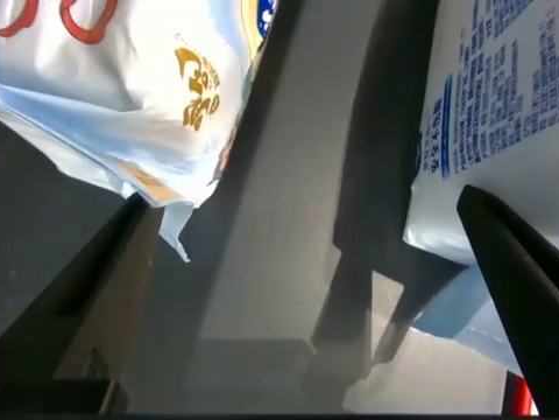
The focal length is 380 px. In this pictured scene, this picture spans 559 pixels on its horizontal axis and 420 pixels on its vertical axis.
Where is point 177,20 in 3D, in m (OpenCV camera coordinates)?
(-0.024, -0.045, 0.092)

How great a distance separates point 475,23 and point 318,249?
10.8 centimetres

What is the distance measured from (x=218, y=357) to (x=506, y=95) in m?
0.148

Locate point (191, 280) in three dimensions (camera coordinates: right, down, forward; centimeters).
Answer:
(-4.1, 3.3, 17.7)

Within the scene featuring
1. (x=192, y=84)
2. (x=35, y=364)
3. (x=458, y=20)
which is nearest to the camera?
(x=35, y=364)

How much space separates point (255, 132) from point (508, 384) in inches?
6.41

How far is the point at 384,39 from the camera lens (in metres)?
0.204

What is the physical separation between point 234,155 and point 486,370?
151mm

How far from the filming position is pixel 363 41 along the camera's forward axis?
7.99 inches

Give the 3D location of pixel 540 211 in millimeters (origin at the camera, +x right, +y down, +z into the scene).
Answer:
(70, 1, 102)

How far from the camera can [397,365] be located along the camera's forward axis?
167mm

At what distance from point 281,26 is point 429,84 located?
83mm

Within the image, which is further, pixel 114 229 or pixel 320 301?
pixel 320 301

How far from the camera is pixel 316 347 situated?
169mm

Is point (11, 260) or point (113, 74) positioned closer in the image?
point (113, 74)

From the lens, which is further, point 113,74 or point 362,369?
point 362,369

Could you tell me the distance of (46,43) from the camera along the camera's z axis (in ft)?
0.274

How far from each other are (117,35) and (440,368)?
17.2 centimetres

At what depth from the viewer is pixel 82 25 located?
84 millimetres

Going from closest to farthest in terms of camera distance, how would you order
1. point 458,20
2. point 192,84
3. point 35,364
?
point 35,364 → point 192,84 → point 458,20

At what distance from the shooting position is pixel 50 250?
181mm

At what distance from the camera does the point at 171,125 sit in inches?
3.81

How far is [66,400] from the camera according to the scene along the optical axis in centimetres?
6.1
